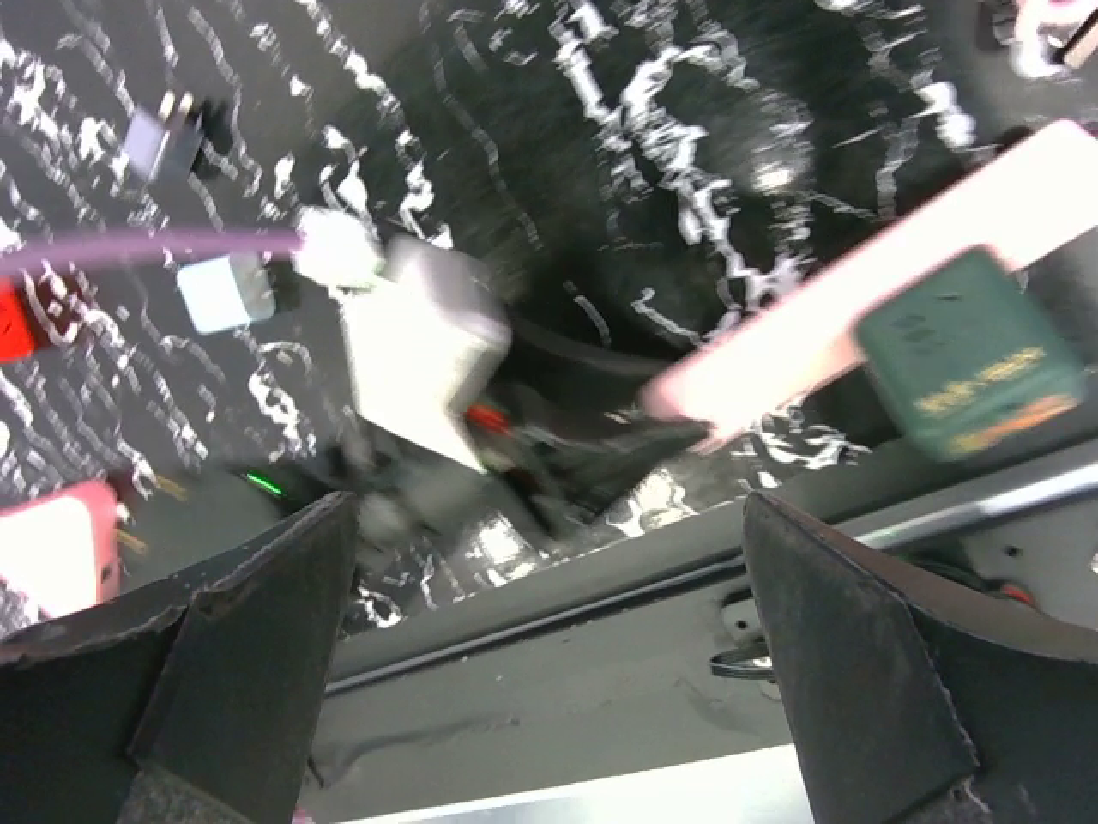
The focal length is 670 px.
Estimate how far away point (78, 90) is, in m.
0.42
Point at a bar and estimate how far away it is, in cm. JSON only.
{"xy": [858, 309], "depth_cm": 26.4}
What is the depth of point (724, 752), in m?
0.43
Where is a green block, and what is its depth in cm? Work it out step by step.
Location: (970, 352)
Endpoints: (919, 281), (1014, 435)
Apparent span = sqrt((1014 - 919)**2 + (435 - 281)**2) = 181 px
Physical span ~ 6.3 cm
Distance = focal length * physical span / apparent span = 670 * 6.3 / 181 = 23.3 cm
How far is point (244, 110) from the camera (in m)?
0.39
